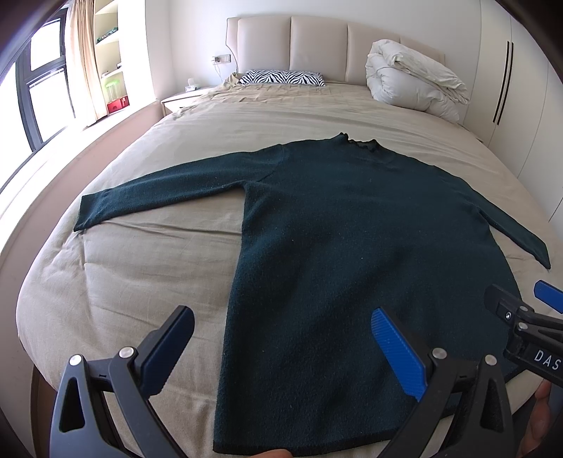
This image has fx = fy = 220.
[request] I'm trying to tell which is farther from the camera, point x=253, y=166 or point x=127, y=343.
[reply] point x=253, y=166
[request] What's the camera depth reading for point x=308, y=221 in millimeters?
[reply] 287
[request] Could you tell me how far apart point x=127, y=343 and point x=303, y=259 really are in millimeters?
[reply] 227
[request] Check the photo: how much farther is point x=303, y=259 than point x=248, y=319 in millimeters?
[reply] 51
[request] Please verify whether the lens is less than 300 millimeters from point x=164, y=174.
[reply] No.
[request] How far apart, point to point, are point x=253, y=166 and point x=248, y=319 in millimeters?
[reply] 297
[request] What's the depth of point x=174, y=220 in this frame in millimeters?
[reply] 304
